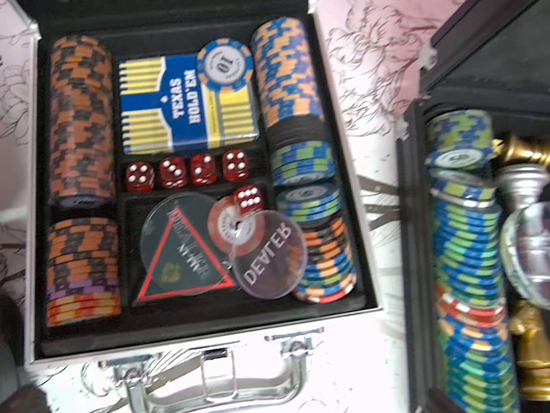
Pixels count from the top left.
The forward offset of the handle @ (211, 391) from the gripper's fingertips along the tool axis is 93 millimetres.
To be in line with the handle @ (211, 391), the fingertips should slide 13 millimetres left.
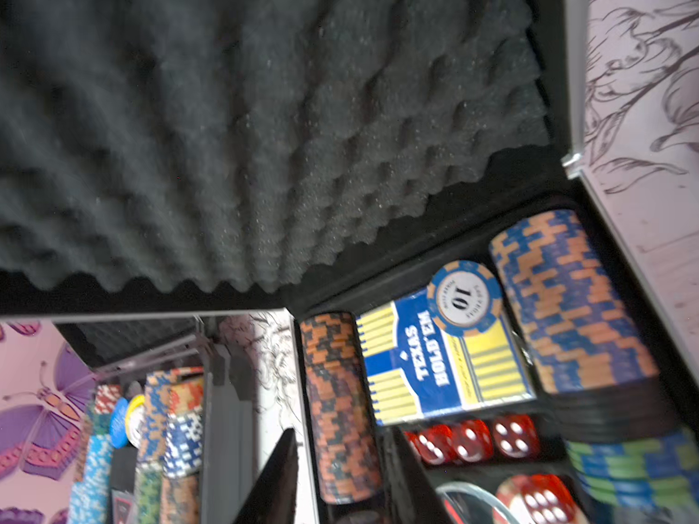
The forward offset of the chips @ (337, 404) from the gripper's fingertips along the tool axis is 80 millimetres.
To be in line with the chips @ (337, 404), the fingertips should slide 3 millimetres left.
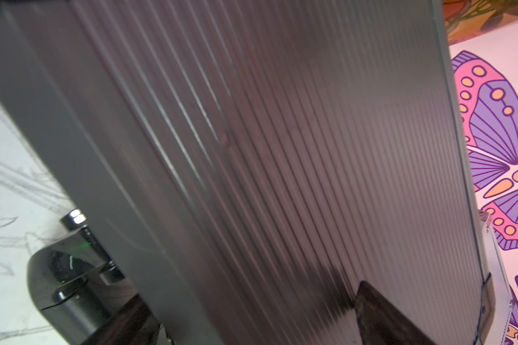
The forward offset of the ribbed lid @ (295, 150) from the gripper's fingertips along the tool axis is 13 millimetres.
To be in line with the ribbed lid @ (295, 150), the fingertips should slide 13 millimetres right.
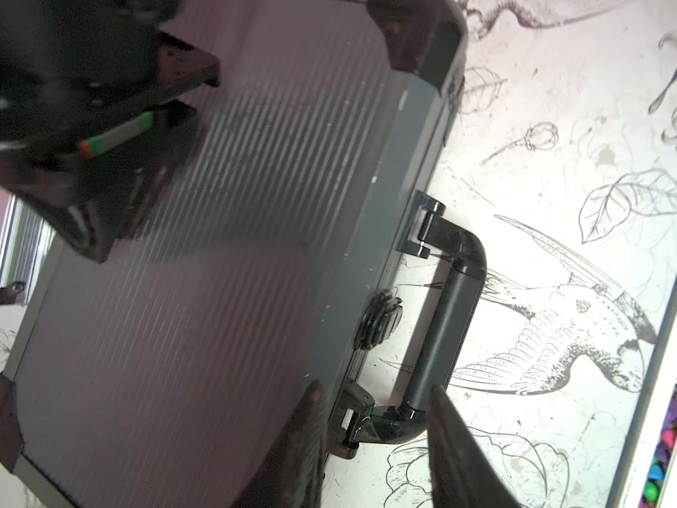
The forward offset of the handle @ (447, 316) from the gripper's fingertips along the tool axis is 95 millimetres.
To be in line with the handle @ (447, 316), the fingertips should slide 47 millimetres right.
